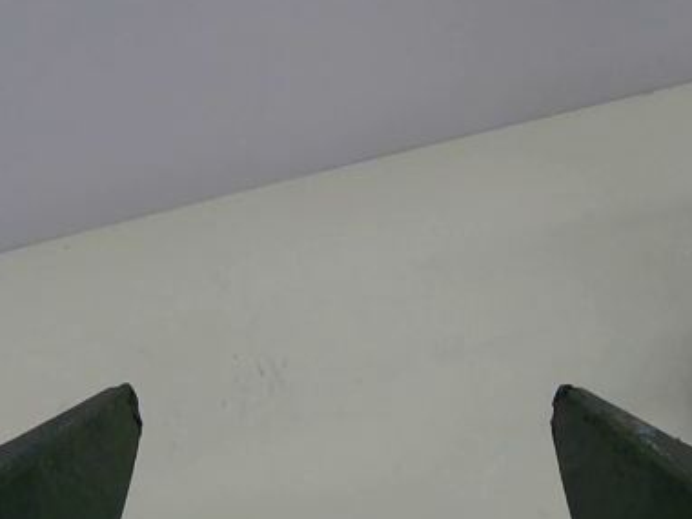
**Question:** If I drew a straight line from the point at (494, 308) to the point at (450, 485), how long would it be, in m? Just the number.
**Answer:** 0.155

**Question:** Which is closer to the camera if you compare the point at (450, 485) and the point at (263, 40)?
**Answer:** point at (450, 485)

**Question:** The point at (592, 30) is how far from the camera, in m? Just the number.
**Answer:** 0.672

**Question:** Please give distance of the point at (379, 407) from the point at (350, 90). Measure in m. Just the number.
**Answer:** 0.301

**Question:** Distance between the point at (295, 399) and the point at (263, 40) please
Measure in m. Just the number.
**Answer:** 0.301

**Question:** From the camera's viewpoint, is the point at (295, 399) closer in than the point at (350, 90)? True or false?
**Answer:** True.

